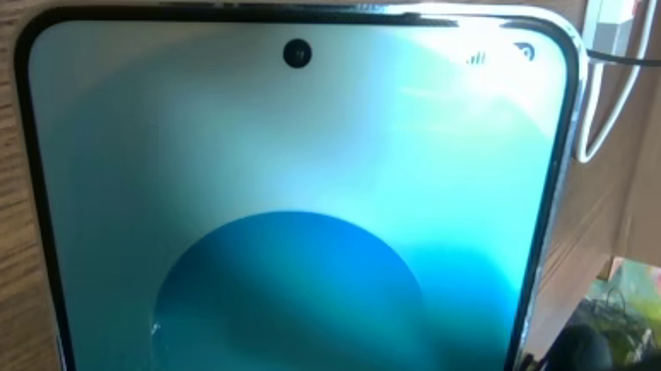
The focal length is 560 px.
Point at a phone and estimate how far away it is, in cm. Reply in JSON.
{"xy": [298, 156], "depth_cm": 6.9}
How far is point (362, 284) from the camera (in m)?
0.076
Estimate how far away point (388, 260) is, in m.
0.074
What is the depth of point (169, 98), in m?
0.067
